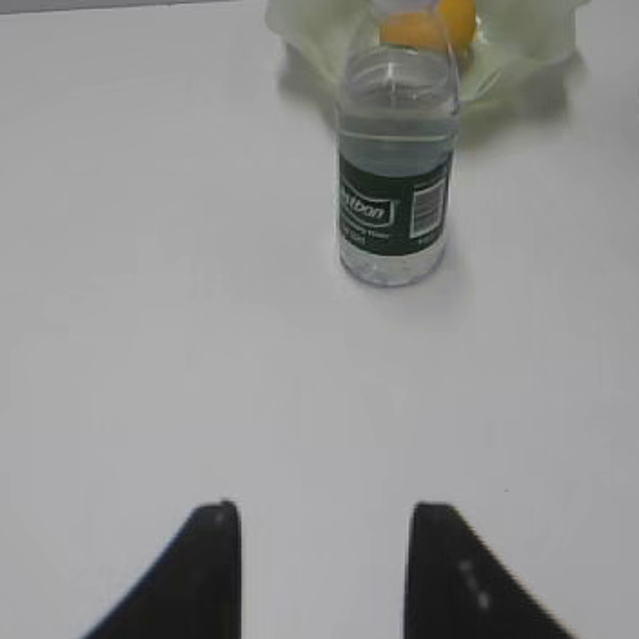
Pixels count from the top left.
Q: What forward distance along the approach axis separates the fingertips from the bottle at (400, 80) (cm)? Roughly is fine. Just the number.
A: 32
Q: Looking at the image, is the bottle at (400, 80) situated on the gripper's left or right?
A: right
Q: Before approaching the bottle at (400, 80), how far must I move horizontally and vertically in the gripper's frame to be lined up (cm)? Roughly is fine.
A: 4 to the right, then 4 up
